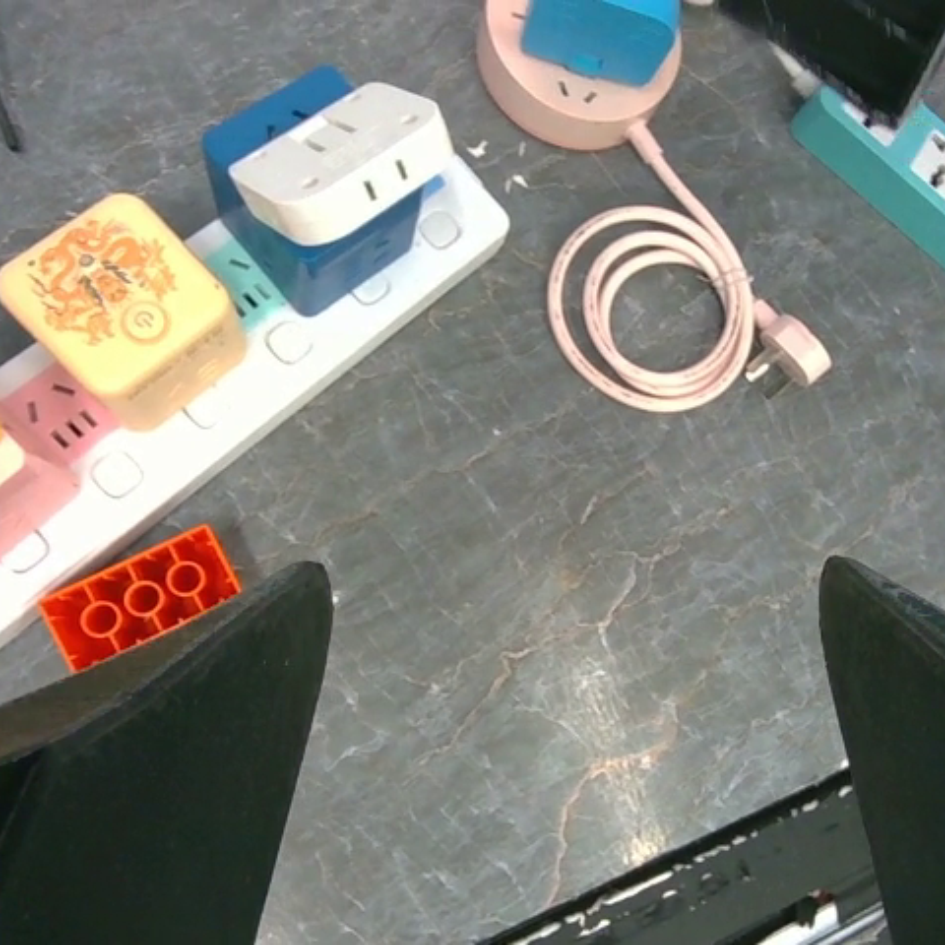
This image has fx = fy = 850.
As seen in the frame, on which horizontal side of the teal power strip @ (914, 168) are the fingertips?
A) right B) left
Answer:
B
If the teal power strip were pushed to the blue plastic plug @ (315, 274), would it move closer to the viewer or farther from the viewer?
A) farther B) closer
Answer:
B
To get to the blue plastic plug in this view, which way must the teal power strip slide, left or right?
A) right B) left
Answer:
B
